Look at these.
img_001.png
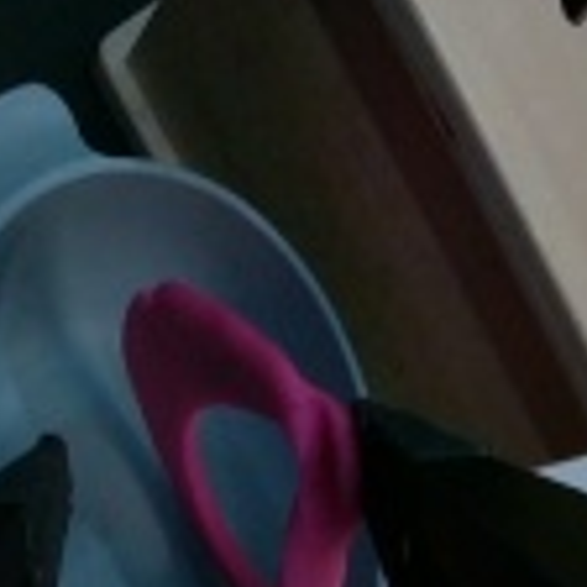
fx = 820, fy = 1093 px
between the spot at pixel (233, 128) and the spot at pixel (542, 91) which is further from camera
The spot at pixel (233, 128)
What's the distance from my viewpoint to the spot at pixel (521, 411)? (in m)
0.195 metres
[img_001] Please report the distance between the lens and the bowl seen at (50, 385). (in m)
0.202 metres
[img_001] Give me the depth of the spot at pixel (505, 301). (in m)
0.186 metres
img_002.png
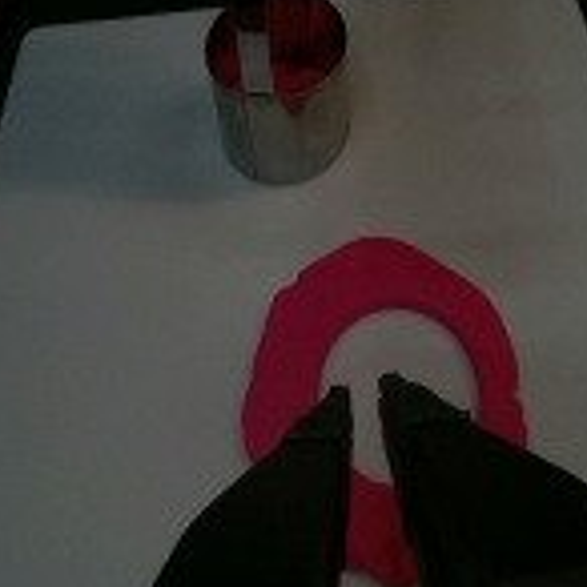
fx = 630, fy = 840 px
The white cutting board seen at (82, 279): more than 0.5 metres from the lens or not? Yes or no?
No
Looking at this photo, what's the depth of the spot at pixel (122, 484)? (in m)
0.200 metres
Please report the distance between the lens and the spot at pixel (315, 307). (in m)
0.220 metres
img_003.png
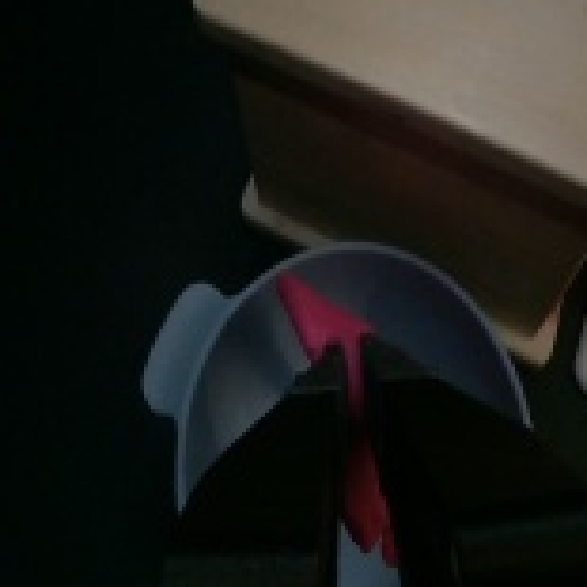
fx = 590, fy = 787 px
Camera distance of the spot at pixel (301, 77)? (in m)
0.176 metres
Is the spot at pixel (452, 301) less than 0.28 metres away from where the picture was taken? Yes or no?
Yes
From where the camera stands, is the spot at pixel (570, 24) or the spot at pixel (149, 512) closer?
The spot at pixel (570, 24)
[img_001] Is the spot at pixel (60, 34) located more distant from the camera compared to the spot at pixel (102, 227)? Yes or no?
Yes
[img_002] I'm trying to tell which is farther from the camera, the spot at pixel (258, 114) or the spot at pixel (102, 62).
The spot at pixel (102, 62)
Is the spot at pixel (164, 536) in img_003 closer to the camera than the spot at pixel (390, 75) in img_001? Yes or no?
No
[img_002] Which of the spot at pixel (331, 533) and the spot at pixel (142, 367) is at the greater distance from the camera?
The spot at pixel (142, 367)
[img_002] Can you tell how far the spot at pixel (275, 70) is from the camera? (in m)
0.225 metres
